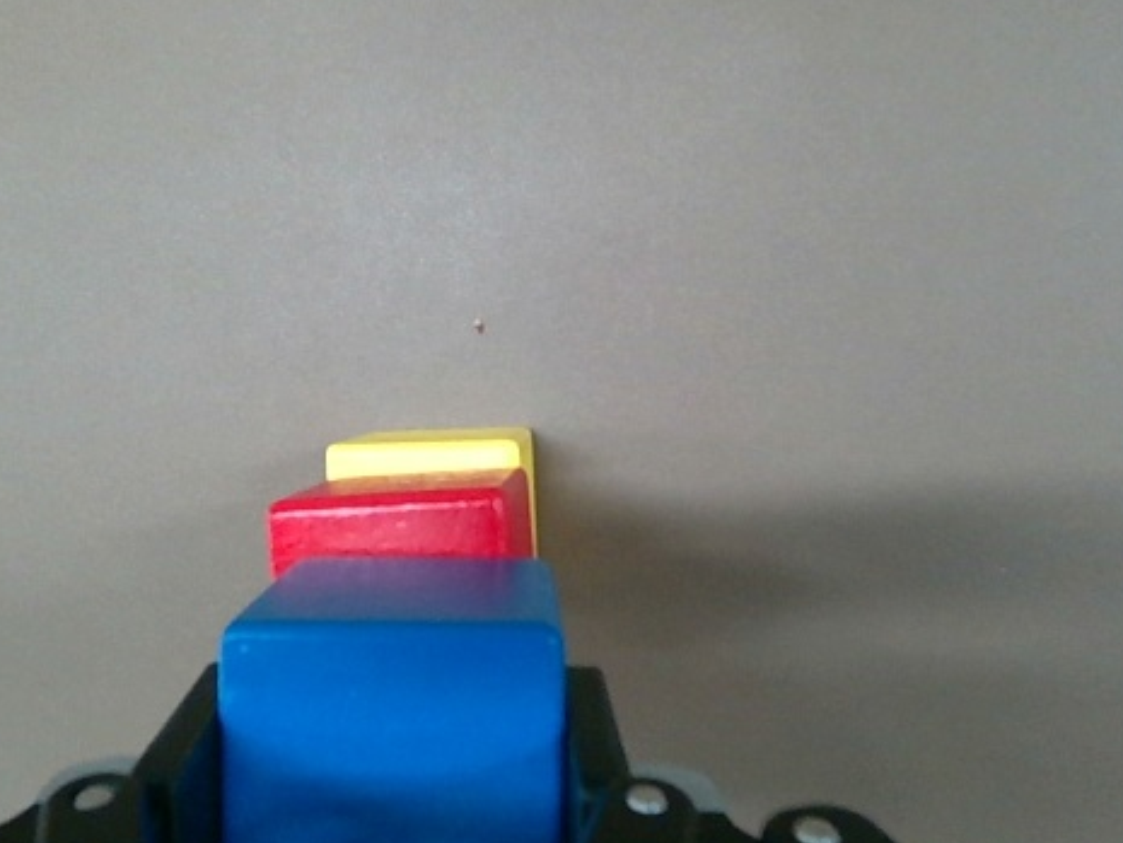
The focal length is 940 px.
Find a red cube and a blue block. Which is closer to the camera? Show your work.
Red cube: pixel (472, 518), depth ≈ 18.5 cm
Blue block: pixel (392, 689), depth ≈ 13.1 cm
Depths: 13.1 < 18.5
Closer to the camera: blue block
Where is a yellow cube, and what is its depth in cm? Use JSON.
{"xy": [472, 448], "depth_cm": 24.0}
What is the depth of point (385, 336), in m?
0.29
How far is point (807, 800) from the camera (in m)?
0.27
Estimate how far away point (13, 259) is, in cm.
30.5
